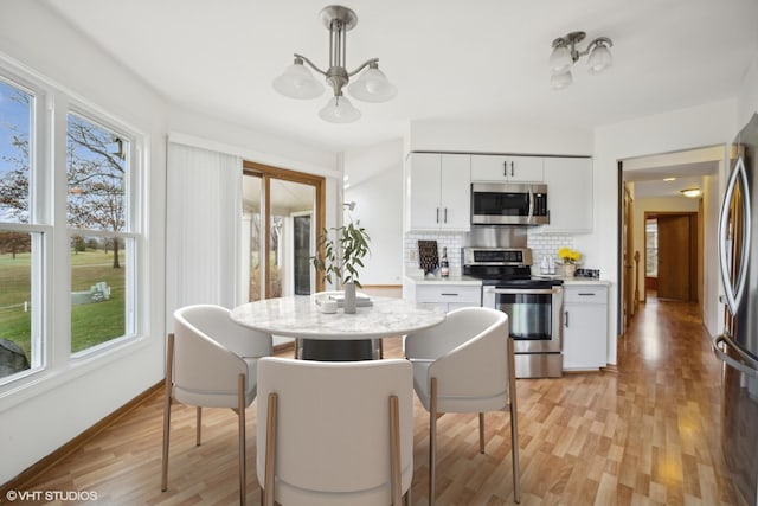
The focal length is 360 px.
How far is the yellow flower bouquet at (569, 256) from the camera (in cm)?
369.5
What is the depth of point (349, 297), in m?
1.82
